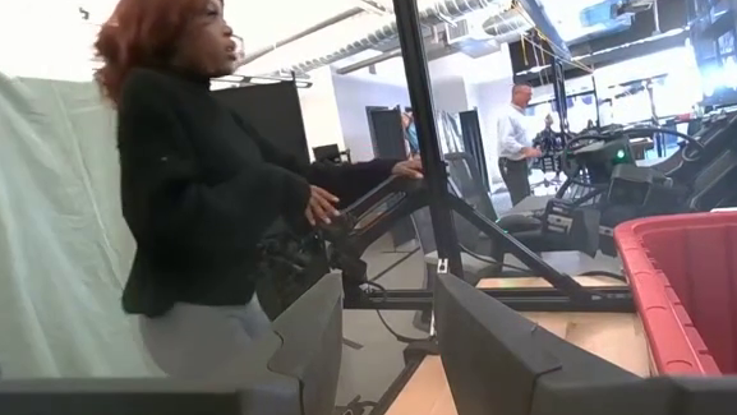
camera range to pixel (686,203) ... 0.62 m
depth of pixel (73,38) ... 2.30 m
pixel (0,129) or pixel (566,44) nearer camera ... pixel (0,129)
